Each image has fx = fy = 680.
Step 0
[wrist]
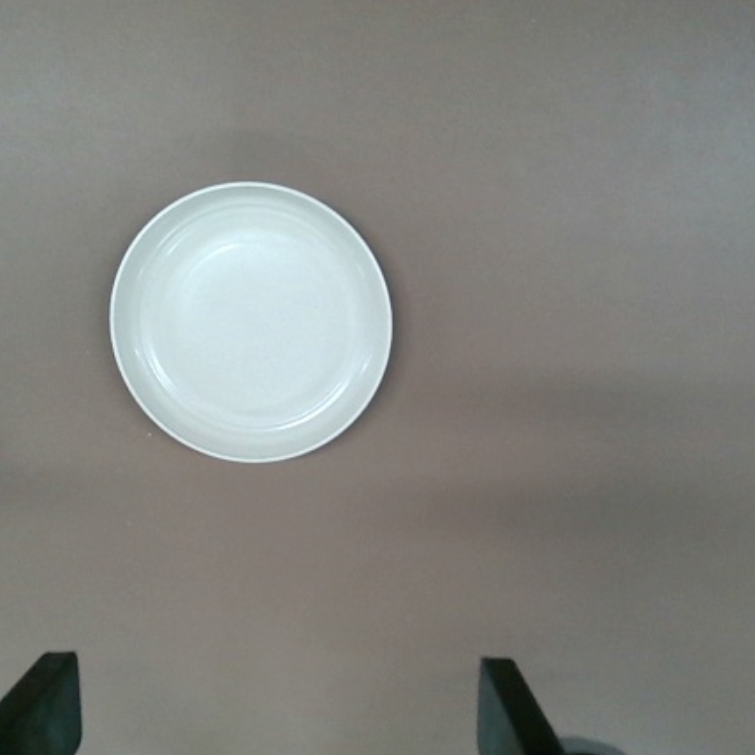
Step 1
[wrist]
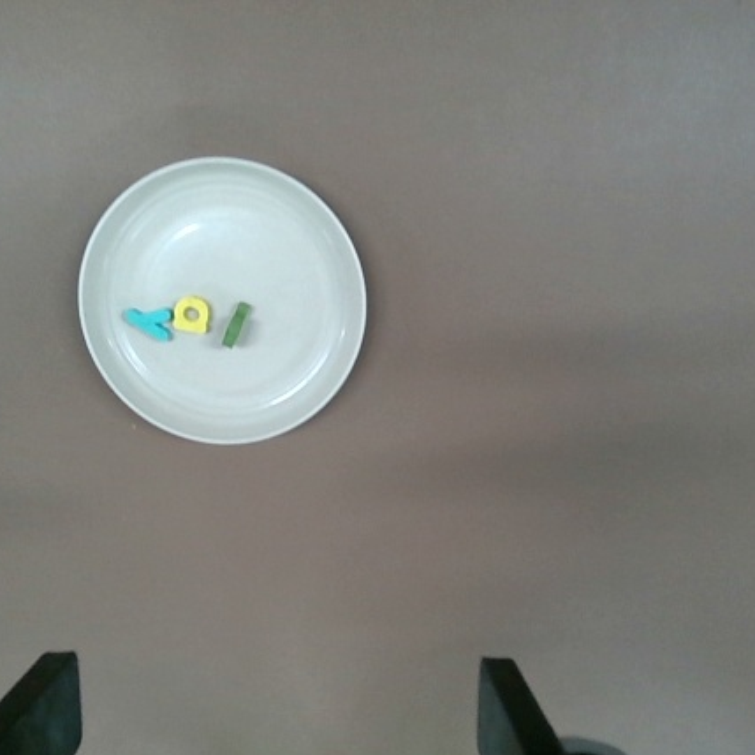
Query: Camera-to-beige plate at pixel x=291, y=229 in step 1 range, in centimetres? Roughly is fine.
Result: 48 centimetres
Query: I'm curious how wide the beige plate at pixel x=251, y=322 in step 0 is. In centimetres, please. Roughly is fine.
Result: 20 centimetres
